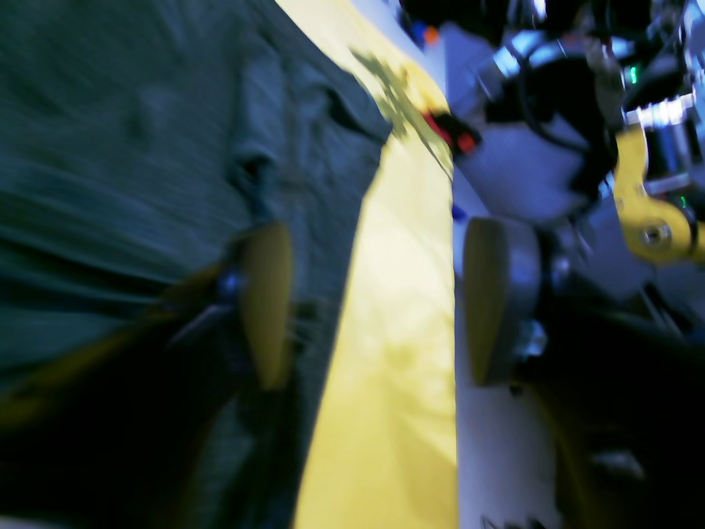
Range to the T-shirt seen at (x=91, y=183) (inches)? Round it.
approx. 6in
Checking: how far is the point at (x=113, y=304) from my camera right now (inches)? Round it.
approx. 6in
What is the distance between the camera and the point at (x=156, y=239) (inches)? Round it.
approx. 6in
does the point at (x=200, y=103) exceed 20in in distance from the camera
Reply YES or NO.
NO
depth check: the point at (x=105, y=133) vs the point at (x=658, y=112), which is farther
the point at (x=658, y=112)
